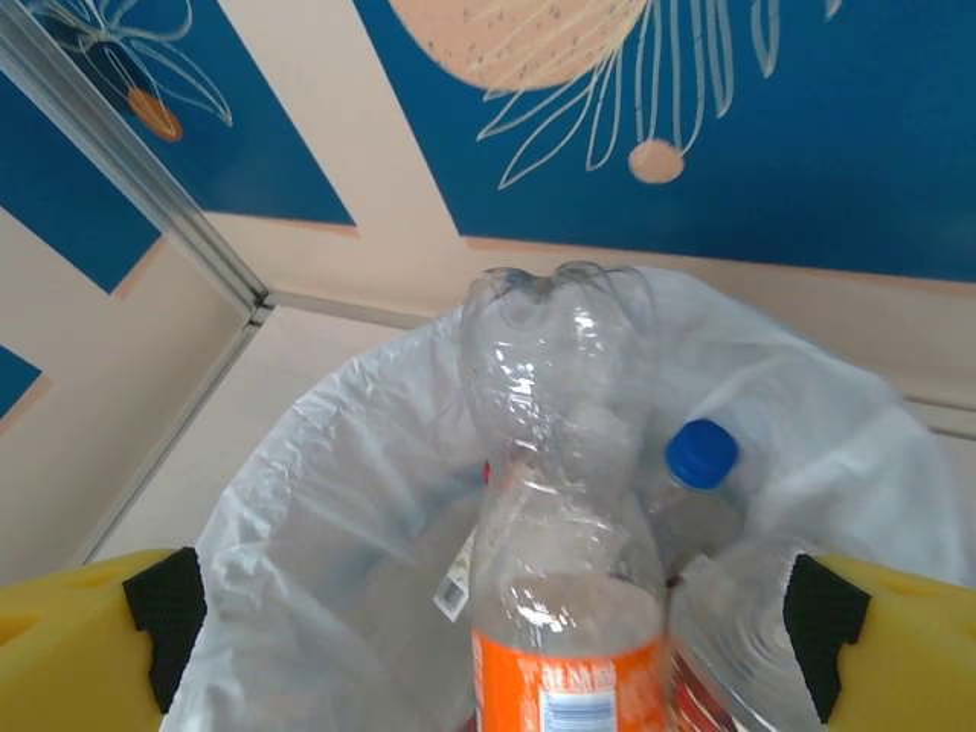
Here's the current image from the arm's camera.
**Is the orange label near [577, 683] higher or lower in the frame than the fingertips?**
The orange label near [577, 683] is lower in the frame.

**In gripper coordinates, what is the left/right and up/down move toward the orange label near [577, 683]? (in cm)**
Aligning the claw with the orange label near [577, 683] in the gripper frame takes 2.7 centimeters right and 10.2 centimeters down.

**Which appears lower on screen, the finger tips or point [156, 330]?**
In the photo, the finger tips appear lower than point [156, 330].

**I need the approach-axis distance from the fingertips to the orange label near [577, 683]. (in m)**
The orange label near [577, 683] is 0.055 meters ahead.

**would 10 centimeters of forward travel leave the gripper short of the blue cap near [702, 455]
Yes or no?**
Yes

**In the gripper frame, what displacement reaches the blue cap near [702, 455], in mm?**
The hand-frame displacement from the fingertips to the blue cap near [702, 455] is 103 millimeters right, 99 millimeters down and 175 millimeters forward.

